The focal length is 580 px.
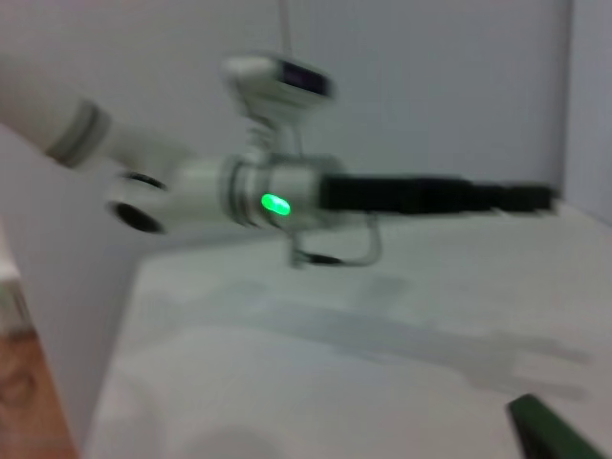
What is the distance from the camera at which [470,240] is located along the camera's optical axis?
699 millimetres

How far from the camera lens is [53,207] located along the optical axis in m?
0.702

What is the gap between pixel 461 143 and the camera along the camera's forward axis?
30.18 inches

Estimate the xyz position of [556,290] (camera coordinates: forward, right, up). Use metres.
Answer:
(0.574, 0.239, -0.058)

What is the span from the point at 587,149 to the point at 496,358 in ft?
1.226

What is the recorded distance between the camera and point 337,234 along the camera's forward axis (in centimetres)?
73.9

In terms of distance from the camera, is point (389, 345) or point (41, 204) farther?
point (41, 204)

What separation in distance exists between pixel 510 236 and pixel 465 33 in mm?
251

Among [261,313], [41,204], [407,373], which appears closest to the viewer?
[407,373]

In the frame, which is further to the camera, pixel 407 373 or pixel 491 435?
pixel 407 373

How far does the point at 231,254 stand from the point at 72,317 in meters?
0.239

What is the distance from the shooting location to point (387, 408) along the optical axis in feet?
1.444

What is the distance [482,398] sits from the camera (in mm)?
436

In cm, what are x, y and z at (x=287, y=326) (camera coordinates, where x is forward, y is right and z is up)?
(55.6, -2.4, -9.2)

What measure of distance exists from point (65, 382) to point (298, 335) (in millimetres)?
432

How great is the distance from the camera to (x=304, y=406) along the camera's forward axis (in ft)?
1.469

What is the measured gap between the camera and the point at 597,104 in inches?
27.33
